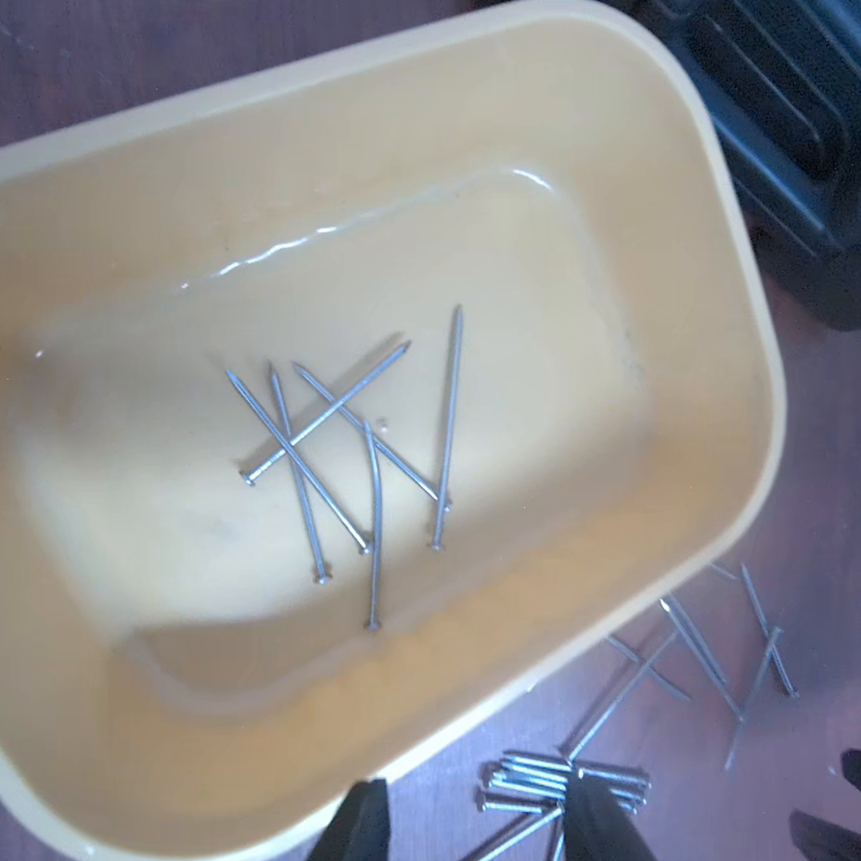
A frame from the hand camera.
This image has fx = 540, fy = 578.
- what in-plane offset gets the end effector aligned with the shallow yellow plastic storage box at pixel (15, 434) in the wrist cam view
No need to be exact. Use a full sentence.
- To center the shallow yellow plastic storage box on the tool axis, the gripper moves 14 cm left and 3 cm up.
- Say the depth of the nail at pixel (239, 384). No need to be exact. Use a full sentence.
- The depth at the nail at pixel (239, 384) is 19 cm.
- In the gripper's frame, where vertically is the nail at pixel (239, 384) compared with the gripper's line of pointing? No need to be exact. Use a full sentence.
- The up/down move of the end effector in its own frame that lines it up with the nail at pixel (239, 384) is 4 cm up.
- Should the end effector go left or right so it's aligned with the nail at pixel (239, 384)? Use a full sentence.
- The nail at pixel (239, 384) lies to the gripper's left.
- Give the along-axis distance from the fingertip plane to the shallow yellow plastic storage box. No need to be exact. Use a full sentence.
- To be level with the shallow yellow plastic storage box, the gripper must still advance 9 cm.
